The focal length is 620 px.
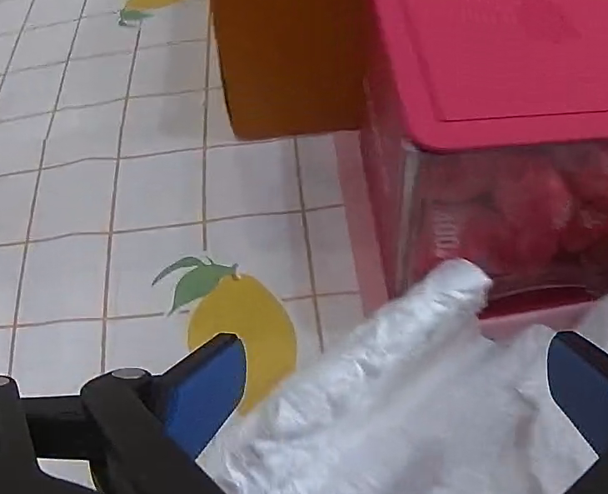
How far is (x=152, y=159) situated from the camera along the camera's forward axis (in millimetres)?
323

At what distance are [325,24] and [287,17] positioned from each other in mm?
17

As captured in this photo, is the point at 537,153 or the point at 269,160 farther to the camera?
the point at 269,160

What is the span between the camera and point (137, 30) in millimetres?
386

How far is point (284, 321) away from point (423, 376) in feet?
0.22

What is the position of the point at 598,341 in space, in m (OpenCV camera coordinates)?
(0.099, 0.034, 0.194)

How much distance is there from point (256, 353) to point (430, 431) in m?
0.08

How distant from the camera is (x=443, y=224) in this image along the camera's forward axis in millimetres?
206

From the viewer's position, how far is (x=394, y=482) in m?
0.22

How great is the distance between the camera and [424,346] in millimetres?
217

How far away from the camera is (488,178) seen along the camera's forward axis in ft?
0.62

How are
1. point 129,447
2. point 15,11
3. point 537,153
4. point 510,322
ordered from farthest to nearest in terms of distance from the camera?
point 15,11 → point 510,322 → point 537,153 → point 129,447

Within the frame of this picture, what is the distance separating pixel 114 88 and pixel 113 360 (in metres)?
0.17

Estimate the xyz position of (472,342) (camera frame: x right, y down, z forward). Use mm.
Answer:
(65, 38, 236)

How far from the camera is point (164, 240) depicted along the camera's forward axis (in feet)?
0.97

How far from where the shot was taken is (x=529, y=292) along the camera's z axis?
262mm

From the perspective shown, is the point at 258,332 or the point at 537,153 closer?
the point at 537,153

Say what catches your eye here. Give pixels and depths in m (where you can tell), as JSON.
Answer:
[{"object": "red-lidded clear box", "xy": [535, 40]}, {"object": "white bag", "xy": [394, 423], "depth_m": 0.226}]
